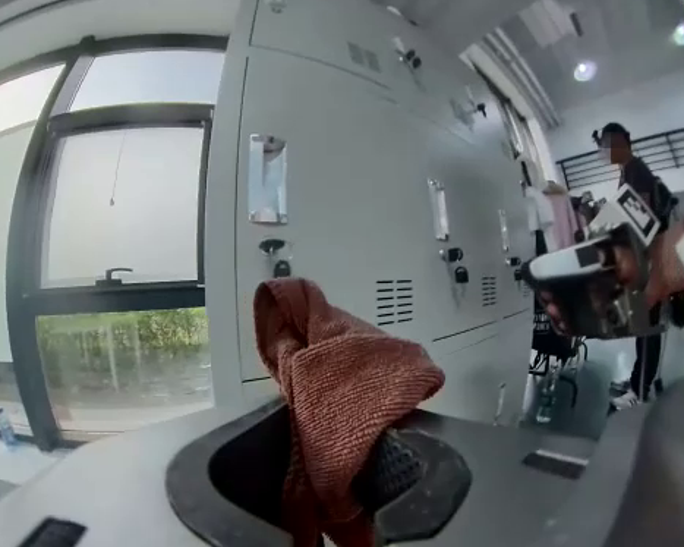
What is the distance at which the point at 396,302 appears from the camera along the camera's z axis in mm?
305

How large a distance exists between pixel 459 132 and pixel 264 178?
1.622ft

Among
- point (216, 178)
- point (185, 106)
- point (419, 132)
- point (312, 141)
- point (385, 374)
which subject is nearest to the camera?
point (385, 374)

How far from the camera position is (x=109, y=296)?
0.535 m

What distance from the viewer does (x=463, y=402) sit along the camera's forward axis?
0.394 meters

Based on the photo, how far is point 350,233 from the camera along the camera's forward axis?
0.899 ft

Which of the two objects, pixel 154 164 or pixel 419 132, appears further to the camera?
pixel 154 164

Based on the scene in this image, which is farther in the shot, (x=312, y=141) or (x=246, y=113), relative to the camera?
(x=312, y=141)

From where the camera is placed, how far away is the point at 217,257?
7.58 inches

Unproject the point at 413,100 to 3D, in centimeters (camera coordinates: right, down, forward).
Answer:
(15.4, -34.8, 38.7)

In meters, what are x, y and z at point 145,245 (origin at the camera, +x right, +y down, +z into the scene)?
(-0.731, -0.120, 0.639)

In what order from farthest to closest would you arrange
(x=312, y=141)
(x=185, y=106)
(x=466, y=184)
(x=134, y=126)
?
(x=185, y=106) → (x=134, y=126) → (x=466, y=184) → (x=312, y=141)

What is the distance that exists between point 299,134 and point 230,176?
10.6cm

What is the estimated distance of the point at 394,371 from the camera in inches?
3.04

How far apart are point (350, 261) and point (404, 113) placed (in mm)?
314

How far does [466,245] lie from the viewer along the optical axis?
0.414m

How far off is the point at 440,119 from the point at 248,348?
1.854 ft

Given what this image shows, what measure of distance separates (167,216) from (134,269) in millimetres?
244

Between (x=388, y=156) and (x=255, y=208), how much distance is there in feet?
0.740

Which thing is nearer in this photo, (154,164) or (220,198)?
(220,198)

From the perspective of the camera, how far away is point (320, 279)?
24.8cm

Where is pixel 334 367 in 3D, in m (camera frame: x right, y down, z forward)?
(-0.002, 0.036, 0.080)

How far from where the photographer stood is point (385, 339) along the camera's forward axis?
89 mm
